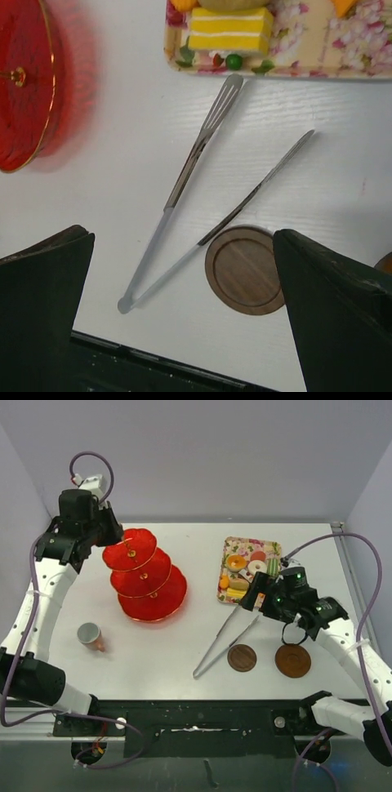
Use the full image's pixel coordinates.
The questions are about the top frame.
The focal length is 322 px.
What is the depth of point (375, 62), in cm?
24.1
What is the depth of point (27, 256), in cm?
9.8
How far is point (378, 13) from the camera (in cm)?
23.5
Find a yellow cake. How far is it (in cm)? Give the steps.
Position in the image: (233, 28)
Endpoints: (189, 31), (271, 31)
Size in pixels = 271 − 189 = 82 px
True size ≈ 6.9 cm
Distance = focal length × true size / size in pixels = 322 × 6.9 / 82 = 27.1 cm
